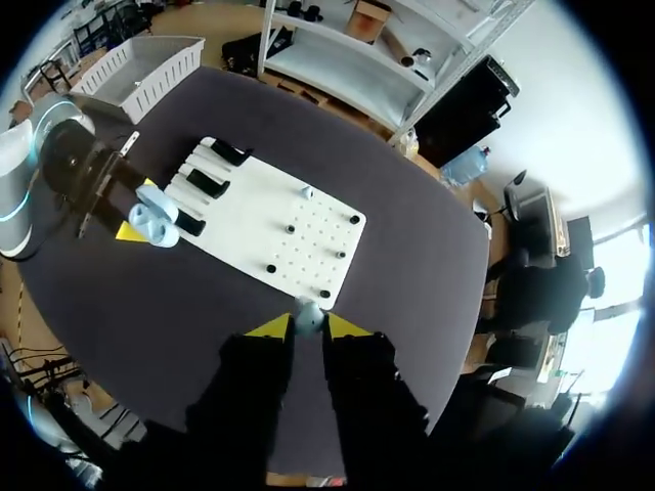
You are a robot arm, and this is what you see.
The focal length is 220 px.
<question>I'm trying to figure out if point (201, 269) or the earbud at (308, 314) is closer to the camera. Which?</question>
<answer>earbud at (308, 314)</answer>
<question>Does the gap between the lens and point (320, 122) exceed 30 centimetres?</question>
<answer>yes</answer>
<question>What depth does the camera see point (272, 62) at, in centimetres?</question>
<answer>115.3</answer>
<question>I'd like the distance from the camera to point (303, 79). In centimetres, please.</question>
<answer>120.4</answer>
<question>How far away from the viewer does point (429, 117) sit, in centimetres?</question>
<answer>122.4</answer>
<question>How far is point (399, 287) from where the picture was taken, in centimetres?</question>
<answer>33.7</answer>
